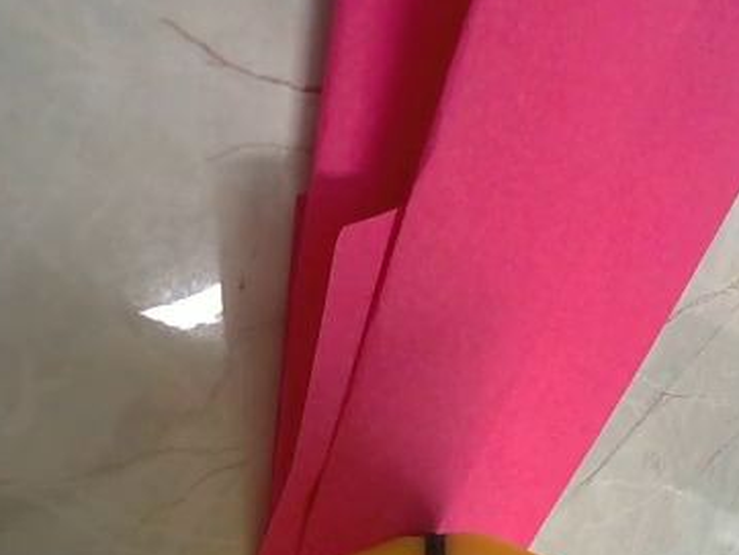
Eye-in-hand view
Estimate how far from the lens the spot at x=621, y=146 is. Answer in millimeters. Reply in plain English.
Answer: I'd estimate 92 mm.
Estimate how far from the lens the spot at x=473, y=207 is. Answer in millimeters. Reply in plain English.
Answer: I'd estimate 76 mm.
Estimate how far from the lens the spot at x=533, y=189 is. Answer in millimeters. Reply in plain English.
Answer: I'd estimate 82 mm.
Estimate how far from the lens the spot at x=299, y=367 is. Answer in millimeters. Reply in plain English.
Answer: I'd estimate 71 mm.
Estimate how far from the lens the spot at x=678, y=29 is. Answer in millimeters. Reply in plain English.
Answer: I'd estimate 94 mm.
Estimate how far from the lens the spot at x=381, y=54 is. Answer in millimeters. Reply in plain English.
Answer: I'd estimate 65 mm.
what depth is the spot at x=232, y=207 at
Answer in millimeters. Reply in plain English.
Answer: About 62 mm.
